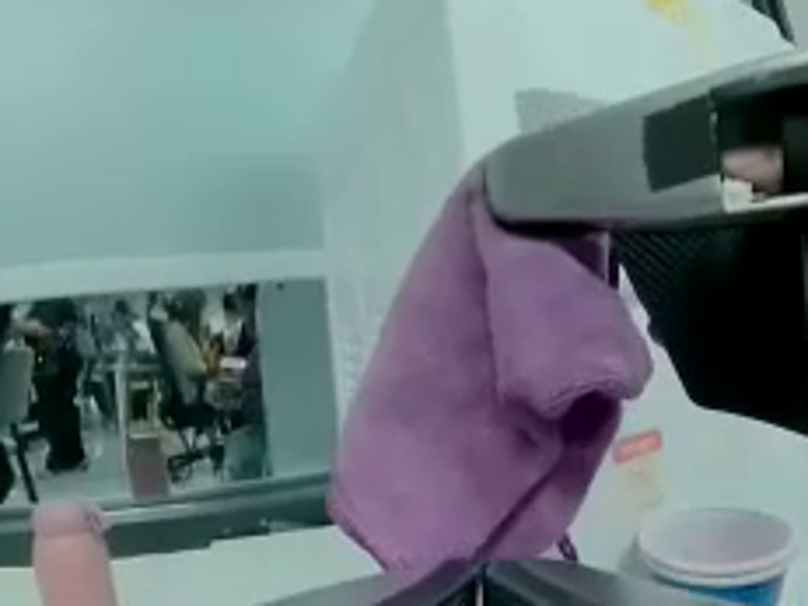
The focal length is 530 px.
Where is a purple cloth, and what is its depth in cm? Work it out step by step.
Position in the image: (508, 362)
Opposite edges: (378, 342), (602, 458)
Span in the image = √((602 − 378)² + (458 − 342)²) = 252 px
Real span ≈ 7.7 cm
Distance = focal length × real span ÷ span in the image = 530 × 7.7 ÷ 252 = 16.2 cm
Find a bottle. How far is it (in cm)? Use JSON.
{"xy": [71, 565], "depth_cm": 39.9}
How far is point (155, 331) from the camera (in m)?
0.79
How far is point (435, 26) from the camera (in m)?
0.21
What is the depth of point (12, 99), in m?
0.65
